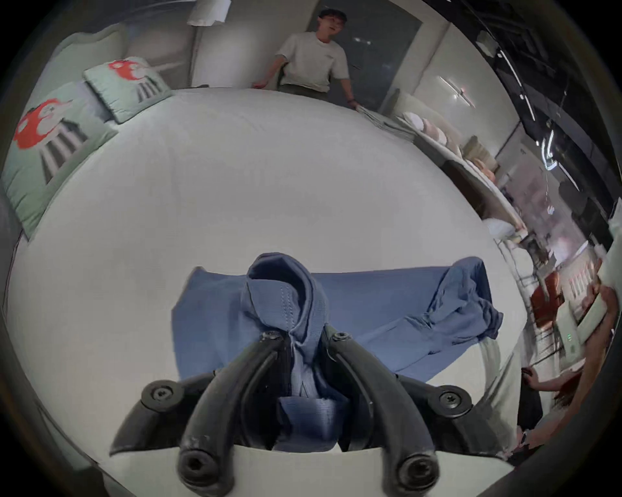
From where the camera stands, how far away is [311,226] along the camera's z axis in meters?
0.233

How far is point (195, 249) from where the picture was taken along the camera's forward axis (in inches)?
6.63

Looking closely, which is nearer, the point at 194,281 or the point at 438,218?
the point at 194,281

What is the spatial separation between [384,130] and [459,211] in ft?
1.993

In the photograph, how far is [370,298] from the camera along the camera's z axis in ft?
0.549

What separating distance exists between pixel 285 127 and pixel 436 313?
1.708 ft

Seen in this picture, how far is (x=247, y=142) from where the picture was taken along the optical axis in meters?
0.325

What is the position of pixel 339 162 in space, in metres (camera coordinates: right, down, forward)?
(0.061, -0.184, 0.368)

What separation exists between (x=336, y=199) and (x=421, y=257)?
16.7cm

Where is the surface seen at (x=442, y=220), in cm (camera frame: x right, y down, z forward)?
(32.4, -6.9, 37.8)

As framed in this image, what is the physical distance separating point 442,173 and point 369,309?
2.919 ft

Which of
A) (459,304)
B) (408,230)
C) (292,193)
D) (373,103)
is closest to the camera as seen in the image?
(459,304)

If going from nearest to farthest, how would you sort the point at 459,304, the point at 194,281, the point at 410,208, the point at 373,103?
the point at 194,281 → the point at 459,304 → the point at 410,208 → the point at 373,103

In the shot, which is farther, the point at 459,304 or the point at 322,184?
the point at 322,184

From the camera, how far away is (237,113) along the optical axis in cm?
43.0

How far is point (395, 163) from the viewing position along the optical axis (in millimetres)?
500

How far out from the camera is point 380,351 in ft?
0.452

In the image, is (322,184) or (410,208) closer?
(322,184)

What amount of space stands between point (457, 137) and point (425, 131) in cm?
134.3

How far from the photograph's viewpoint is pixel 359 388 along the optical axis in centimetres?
5.4

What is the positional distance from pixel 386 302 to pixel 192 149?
39.8 cm

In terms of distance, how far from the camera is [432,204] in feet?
1.348

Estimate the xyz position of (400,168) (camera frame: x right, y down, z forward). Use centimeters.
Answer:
(27.0, -24.2, 48.4)
